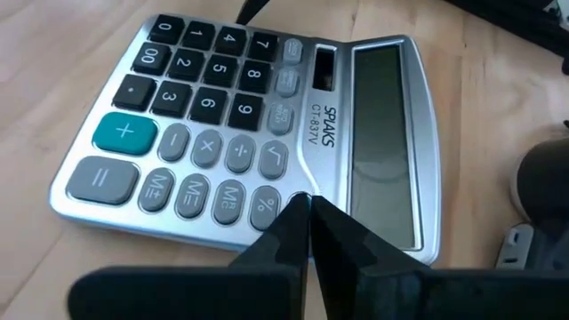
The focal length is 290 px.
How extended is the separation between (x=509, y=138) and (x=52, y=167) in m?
0.269

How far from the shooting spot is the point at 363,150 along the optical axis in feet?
0.421

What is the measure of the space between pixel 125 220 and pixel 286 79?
0.091 m

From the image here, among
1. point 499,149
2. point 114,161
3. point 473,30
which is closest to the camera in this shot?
point 114,161

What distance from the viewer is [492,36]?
25.4cm

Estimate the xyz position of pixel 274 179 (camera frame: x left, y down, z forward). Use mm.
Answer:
(3, 8, 116)

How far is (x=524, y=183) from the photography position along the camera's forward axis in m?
0.162

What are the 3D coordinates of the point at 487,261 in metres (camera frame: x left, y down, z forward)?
(-0.109, 0.054, 0.152)

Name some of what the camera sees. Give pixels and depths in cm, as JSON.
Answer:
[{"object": "calculator", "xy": [258, 133], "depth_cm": 12.5}]

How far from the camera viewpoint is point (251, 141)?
12.1 centimetres

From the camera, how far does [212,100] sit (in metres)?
0.128

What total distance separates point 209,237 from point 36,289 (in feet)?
0.213

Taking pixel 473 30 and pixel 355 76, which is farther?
pixel 473 30

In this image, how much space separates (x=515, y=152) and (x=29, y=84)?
28.5 cm

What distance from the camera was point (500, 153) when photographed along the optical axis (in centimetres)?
19.1

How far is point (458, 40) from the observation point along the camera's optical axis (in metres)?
0.239

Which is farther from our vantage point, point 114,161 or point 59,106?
point 59,106

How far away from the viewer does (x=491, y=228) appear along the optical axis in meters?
0.162
